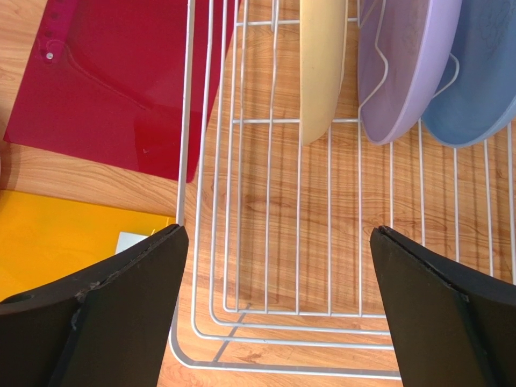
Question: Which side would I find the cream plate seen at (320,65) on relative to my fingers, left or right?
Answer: right

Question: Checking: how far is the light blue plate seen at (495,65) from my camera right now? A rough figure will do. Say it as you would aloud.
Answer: nine inches

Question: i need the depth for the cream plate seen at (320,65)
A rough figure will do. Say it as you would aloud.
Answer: eight inches

